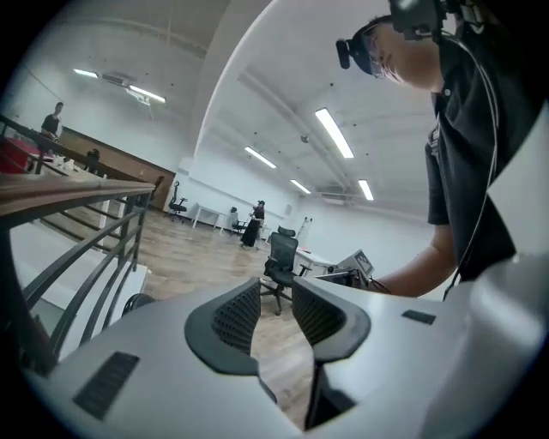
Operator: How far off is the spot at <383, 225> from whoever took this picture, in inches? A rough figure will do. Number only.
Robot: 155
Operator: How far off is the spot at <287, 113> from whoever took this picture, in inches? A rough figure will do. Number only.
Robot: 96
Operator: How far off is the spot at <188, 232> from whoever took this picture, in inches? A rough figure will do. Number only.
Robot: 121
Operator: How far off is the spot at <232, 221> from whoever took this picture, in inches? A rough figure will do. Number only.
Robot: 207
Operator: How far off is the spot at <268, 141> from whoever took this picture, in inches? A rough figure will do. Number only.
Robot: 148
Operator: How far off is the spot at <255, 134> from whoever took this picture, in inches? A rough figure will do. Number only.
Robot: 140
